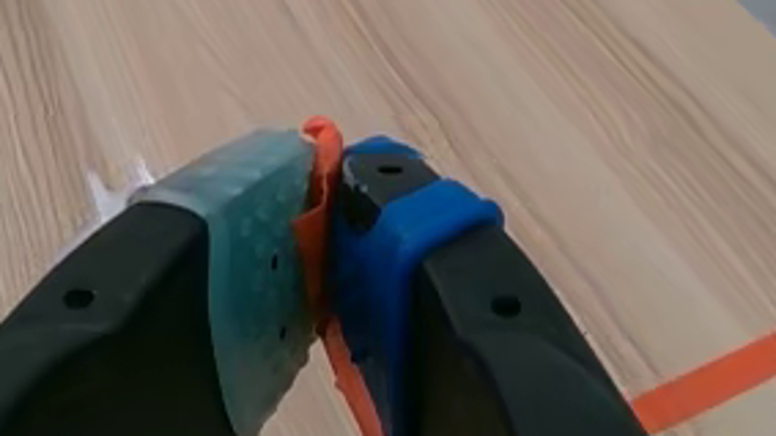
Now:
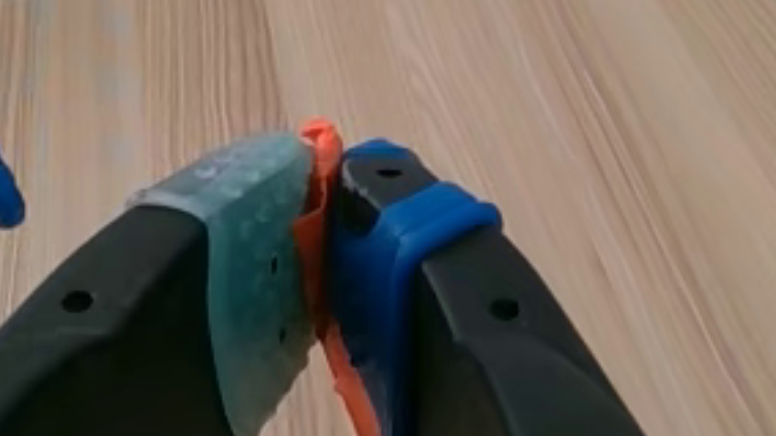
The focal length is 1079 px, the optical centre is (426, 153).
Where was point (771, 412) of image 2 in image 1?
[421, 84]
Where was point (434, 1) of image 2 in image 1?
out of view
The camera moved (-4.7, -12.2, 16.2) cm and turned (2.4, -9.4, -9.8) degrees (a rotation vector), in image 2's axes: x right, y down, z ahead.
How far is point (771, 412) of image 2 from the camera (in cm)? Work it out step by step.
Match in image 1: (421, 84)
Lens distortion: small
With the camera's turn undone = (421, 84) rotated by (-2.4, 9.4, 9.8) degrees = (607, 144)
Shift in y = 144 - 412 = -268 px
Pixels from centre = 144 - 153 = -9 px
Depth = (focal length × move down - pixels from centre × move ahead) / shift = (1079 × (-12.2) - (-9) × 16.2) / (-268) = (-13163.8 - (-145.8)) / (-268) = -13018 / (-268) = 48.6 cm
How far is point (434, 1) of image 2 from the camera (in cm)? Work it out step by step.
Match in image 1: out of view, so can't triangulate
Depth ≈ 69.3 cm
